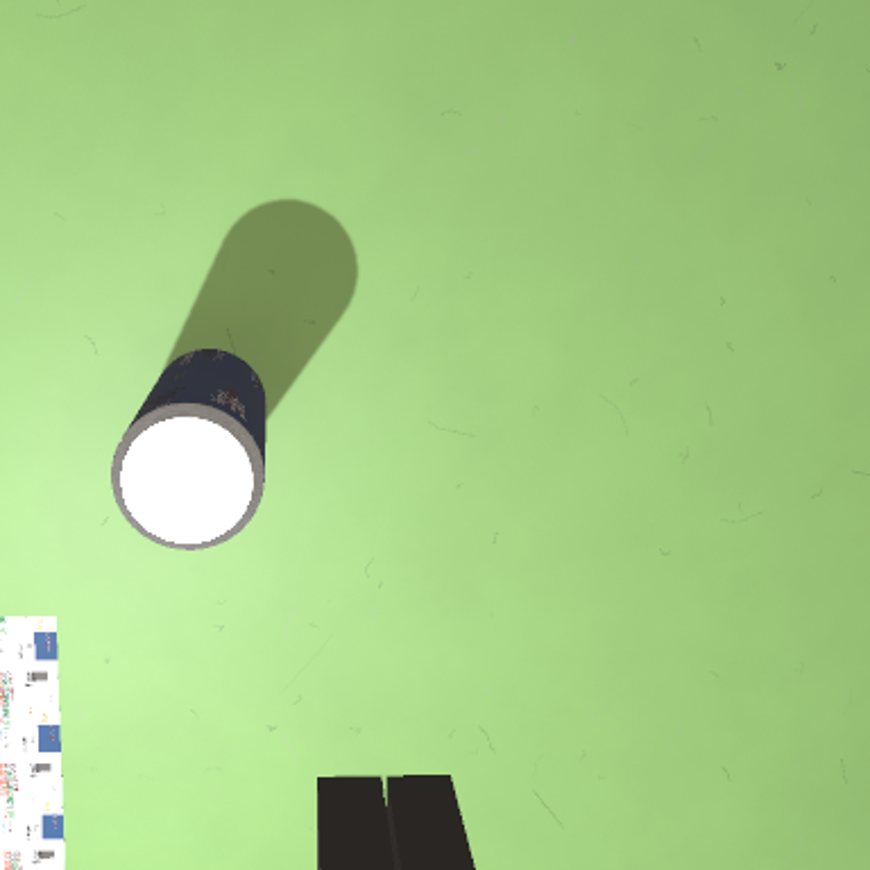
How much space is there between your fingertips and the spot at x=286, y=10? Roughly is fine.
It measures 388 millimeters.
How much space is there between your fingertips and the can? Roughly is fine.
It measures 223 millimeters.
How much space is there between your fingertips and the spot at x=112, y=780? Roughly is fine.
It measures 425 millimeters.
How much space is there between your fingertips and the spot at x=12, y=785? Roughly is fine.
It measures 439 millimeters.
